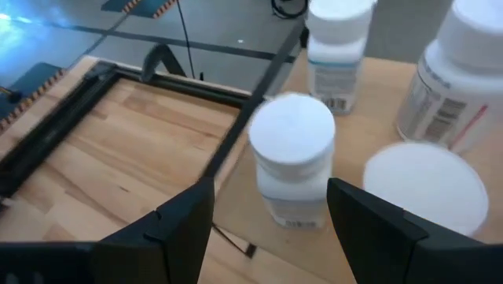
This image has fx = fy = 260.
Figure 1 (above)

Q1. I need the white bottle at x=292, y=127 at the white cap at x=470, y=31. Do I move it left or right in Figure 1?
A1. right

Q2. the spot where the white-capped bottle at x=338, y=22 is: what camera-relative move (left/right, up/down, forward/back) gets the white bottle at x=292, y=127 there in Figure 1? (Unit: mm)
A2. right 35 mm, up 67 mm, forward 39 mm

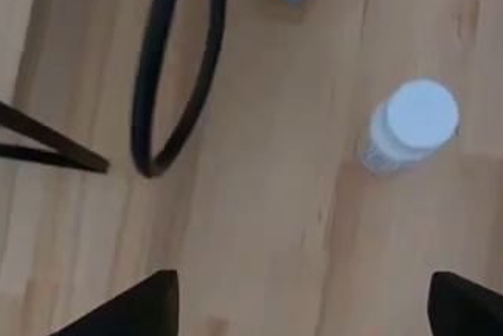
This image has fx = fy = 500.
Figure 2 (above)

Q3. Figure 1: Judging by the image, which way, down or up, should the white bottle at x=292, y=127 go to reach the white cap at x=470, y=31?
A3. up

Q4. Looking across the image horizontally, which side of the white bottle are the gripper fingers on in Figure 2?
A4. left

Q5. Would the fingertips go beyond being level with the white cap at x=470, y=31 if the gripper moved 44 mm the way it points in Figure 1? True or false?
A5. true

